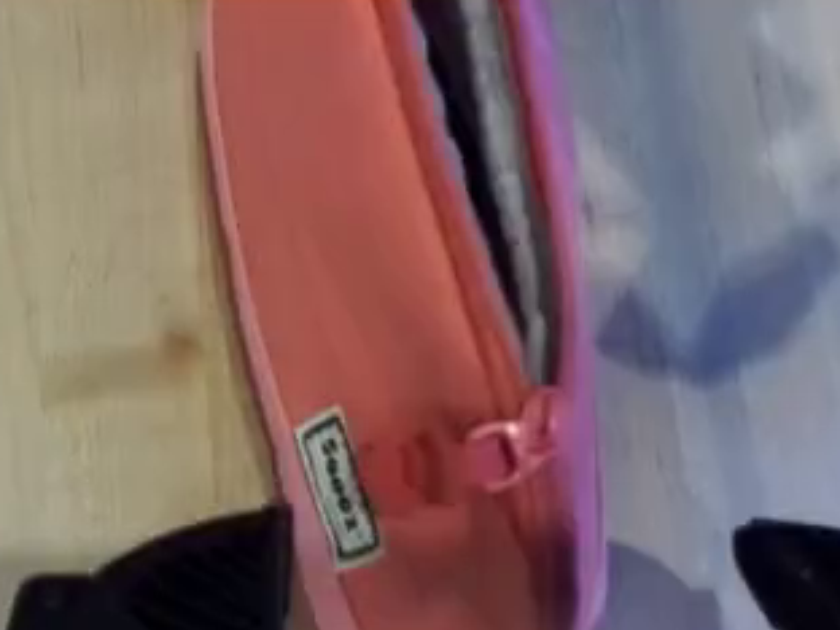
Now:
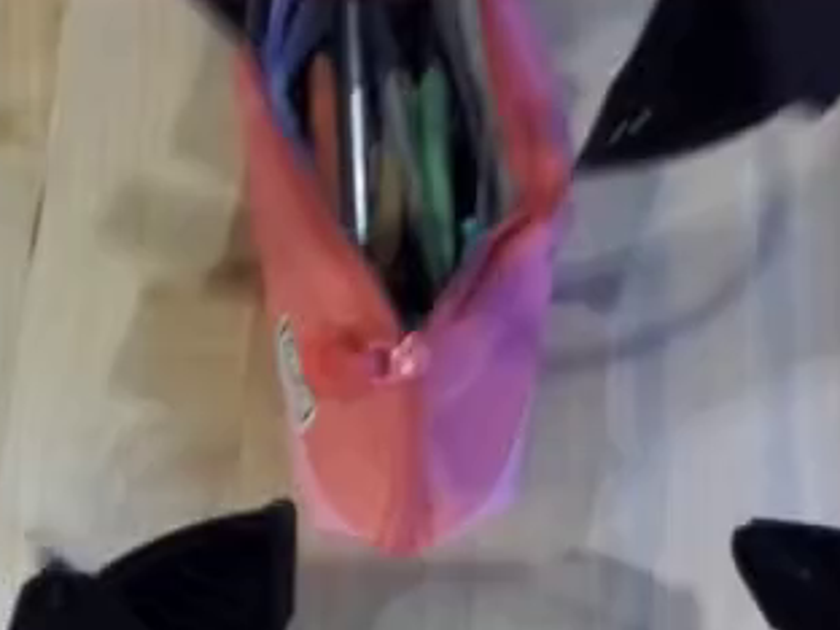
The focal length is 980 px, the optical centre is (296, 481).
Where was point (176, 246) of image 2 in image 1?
[83, 325]
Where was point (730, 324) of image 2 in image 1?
[805, 335]
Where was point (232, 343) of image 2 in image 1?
[187, 447]
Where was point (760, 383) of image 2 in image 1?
out of view
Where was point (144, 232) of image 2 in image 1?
[34, 308]
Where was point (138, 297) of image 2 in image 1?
[42, 400]
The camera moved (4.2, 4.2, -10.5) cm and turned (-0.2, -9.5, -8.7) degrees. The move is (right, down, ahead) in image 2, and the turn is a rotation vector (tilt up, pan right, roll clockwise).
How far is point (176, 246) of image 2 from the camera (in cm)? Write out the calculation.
In image 1: (83, 325)
Lens distortion: small
Without the rotation = (83, 325) rotated by (0.2, 9.5, 8.7) degrees = (274, 307)
Parallax in x = 274 - 176 = 98 px
Pixels from centre = 274 - 296 = -22 px
Depth = (focal length * move right - pixels from centre * move ahead) / parallax = (980 * 4.2 - (-22) * (-10.5)) / 98 = (4116 - 231) / 98 = 3885 / 98 = 39.6 cm
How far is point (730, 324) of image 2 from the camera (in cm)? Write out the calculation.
In image 1: (805, 335)
Lens distortion: small
Without the rotation = (805, 335) rotated by (0.2, 9.5, 8.7) degrees = (1052, 416)
Parallax in x = 1052 - 730 = 322 px
Pixels from centre = 1052 - 296 = 756 px
Depth = (focal length * move right - pixels from centre * move ahead) / parallax = (980 * 4.2 - 756 * (-10.5)) / 322 = (4116 - (-7938)) / 322 = 12054 / 322 = 37.4 cm
